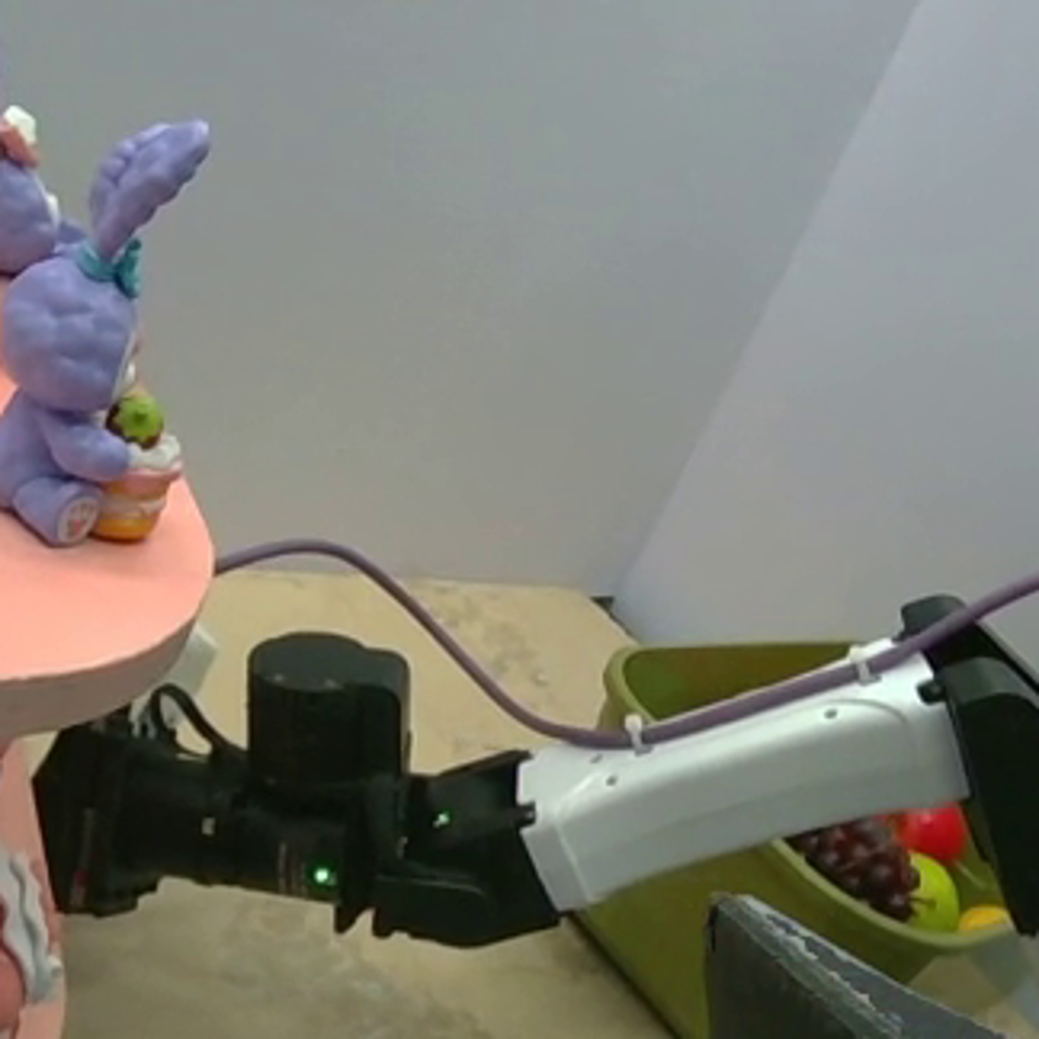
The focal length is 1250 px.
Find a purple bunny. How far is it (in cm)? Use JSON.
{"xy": [43, 460], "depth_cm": 27.4}
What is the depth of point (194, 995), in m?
0.668
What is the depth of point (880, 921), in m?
0.659
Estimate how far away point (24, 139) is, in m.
0.326
